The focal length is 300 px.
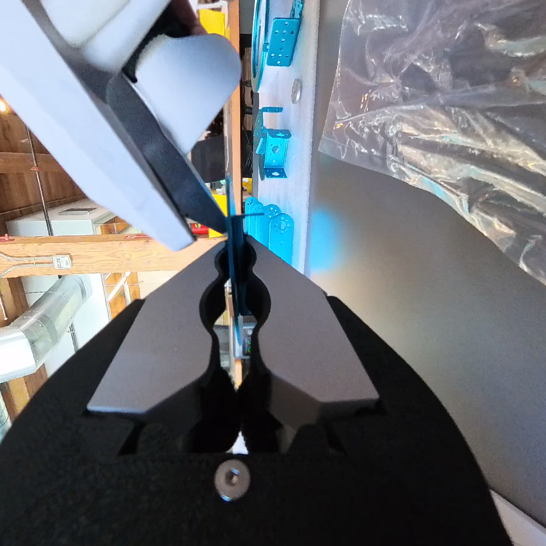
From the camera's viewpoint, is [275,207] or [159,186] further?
[275,207]

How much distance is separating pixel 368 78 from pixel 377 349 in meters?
0.129

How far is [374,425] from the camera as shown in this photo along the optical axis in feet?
0.212

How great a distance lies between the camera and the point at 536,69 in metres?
0.089

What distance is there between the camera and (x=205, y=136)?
2238 millimetres

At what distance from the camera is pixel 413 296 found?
0.471ft

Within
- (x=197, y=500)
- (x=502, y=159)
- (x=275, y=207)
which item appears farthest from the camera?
(x=275, y=207)

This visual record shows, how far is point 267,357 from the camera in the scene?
76 mm

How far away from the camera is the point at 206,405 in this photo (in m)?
0.070

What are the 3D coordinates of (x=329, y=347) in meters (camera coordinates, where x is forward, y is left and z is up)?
(0.081, -0.014, -0.019)

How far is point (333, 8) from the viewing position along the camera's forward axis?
8.35 inches

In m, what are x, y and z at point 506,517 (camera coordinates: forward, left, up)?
(0.103, -0.071, -0.075)

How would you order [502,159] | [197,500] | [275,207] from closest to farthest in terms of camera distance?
1. [197,500]
2. [502,159]
3. [275,207]

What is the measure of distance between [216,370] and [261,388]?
12mm

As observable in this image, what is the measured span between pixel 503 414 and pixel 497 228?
5.8cm

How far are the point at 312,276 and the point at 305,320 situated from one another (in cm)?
19.1

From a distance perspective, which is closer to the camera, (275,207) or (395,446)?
(395,446)

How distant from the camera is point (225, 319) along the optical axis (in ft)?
8.758

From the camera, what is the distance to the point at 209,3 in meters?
1.180

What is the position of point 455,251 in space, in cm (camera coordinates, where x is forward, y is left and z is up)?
(12.0, -6.6, 0.8)

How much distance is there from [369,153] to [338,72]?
0.048m

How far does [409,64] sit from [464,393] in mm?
129

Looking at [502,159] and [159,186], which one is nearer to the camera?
[159,186]
